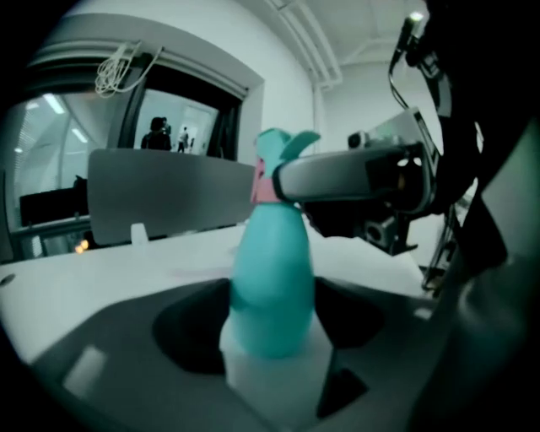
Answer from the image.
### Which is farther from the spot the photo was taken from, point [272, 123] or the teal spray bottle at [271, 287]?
Point [272, 123].

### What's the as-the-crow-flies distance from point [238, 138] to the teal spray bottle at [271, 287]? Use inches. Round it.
42 in.

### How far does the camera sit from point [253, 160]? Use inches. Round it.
32 in.

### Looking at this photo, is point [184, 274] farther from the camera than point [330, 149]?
No.

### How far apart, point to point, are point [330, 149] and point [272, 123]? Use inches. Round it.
50 in.

